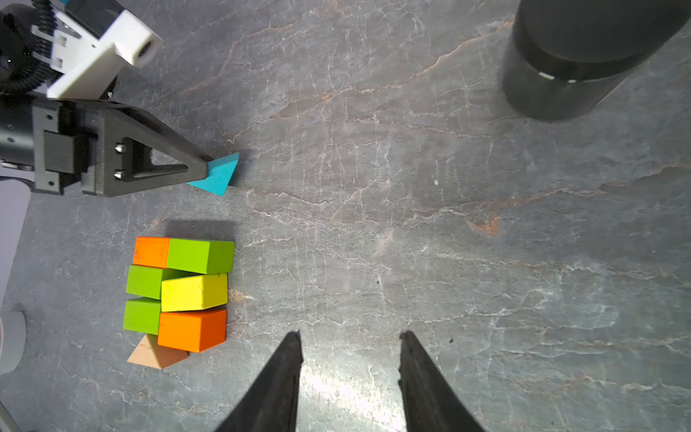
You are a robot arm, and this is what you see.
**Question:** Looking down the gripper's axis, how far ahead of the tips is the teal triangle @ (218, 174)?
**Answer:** about 160 millimeters

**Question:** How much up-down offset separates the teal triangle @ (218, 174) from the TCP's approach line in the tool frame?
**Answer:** 12 millimeters up

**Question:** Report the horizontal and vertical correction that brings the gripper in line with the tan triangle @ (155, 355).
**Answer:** 193 millimeters left, then 142 millimeters down

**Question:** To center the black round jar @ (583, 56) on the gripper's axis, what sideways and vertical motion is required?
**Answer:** 115 millimeters right, then 98 millimeters up

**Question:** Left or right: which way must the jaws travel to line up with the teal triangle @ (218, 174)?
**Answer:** left

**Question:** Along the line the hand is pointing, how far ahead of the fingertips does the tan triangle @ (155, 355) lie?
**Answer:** about 91 millimeters

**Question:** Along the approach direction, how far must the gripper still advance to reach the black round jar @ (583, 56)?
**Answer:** about 76 millimeters

